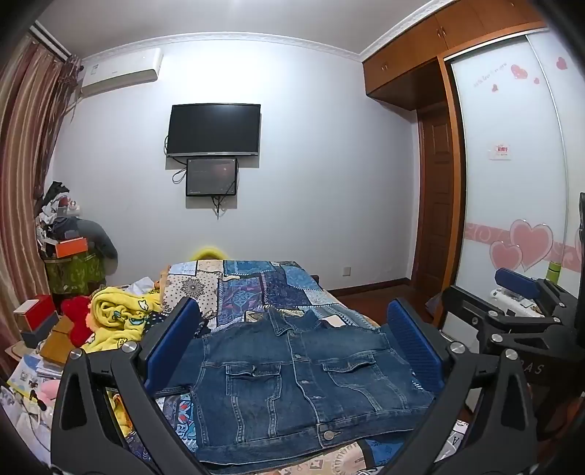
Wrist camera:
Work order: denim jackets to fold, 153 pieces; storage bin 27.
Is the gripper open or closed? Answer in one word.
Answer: Open
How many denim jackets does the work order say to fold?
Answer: The work order says to fold 153 pieces.
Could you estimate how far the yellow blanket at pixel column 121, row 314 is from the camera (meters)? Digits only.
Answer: 0.54
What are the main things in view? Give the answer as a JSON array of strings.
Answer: ["denim jacket", "patchwork bedspread", "yellow blanket", "wall-mounted screens", "air conditioner", "curtain", "wooden door", "wooden cabinets", "heart decorations", "gripper"]
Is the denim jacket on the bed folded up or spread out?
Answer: The denim jacket is spread out flat on the bed.
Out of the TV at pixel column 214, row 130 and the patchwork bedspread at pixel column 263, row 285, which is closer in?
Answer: patchwork bedspread
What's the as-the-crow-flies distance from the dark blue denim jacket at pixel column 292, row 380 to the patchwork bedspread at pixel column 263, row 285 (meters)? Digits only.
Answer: 0.53
